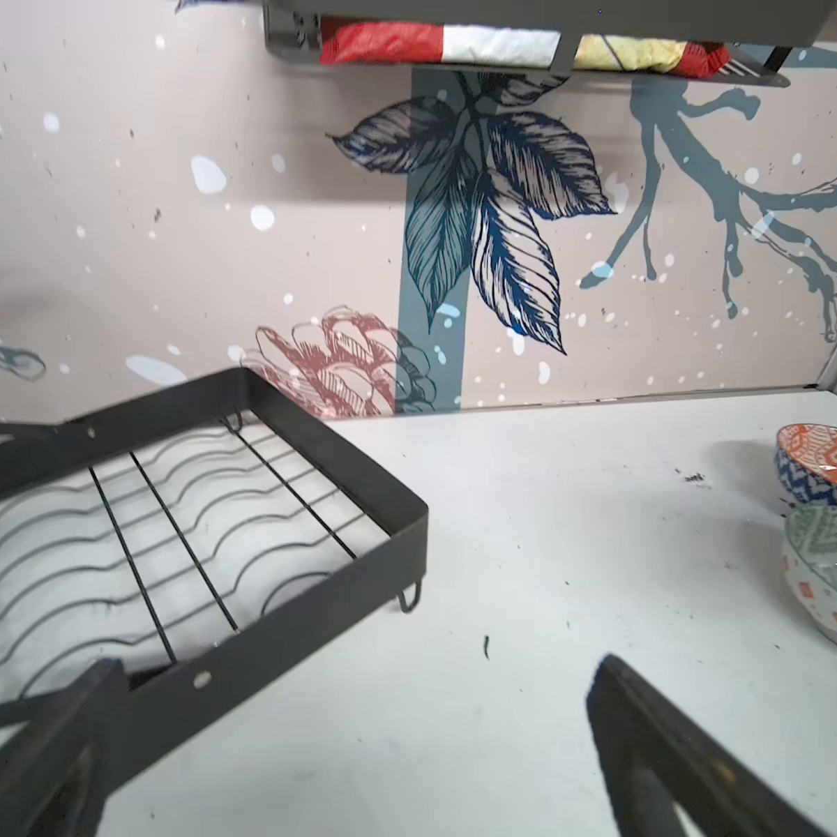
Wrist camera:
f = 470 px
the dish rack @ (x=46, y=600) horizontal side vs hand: left
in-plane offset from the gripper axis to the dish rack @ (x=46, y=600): 20.4 cm to the left, 16.3 cm down
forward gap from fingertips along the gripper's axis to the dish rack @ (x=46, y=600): 17.1 cm
